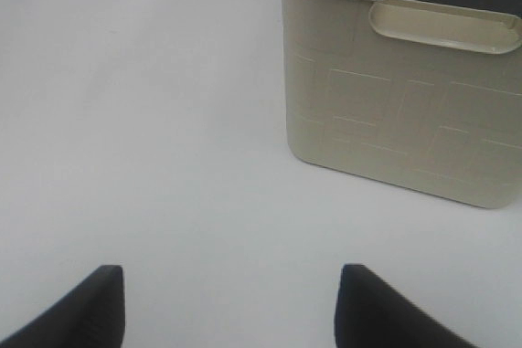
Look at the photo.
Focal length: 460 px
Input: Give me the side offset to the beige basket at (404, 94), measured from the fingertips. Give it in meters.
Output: right: 0.134 m
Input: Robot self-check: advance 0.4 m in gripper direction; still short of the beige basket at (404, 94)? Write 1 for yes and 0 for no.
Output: 0
